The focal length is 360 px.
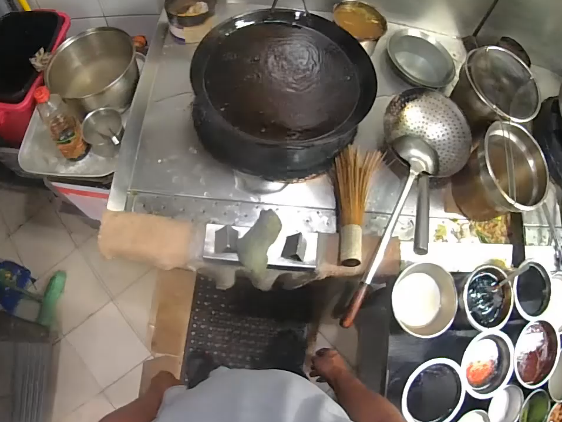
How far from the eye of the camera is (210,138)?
34.07 inches

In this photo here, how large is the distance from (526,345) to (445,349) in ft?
0.80

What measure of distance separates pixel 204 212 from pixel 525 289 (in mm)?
832

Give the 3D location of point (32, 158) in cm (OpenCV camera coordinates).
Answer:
(-70.7, -14.2, 84.7)

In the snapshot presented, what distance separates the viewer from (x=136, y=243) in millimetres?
750

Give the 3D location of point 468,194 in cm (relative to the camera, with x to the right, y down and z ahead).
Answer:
(49.8, -3.3, 86.2)

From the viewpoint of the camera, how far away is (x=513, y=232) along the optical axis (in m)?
0.90

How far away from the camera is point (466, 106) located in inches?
34.72

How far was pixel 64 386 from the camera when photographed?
1181 mm

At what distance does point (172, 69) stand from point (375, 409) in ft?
3.25

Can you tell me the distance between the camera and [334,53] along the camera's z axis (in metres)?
0.87

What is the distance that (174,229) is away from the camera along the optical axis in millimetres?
785

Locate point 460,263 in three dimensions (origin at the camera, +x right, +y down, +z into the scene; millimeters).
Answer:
(468, 140, 849)

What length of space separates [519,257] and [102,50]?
1.35 metres

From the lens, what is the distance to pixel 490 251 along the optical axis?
0.87 metres

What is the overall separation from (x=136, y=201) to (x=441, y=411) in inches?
33.95

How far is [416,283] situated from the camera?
77.6cm
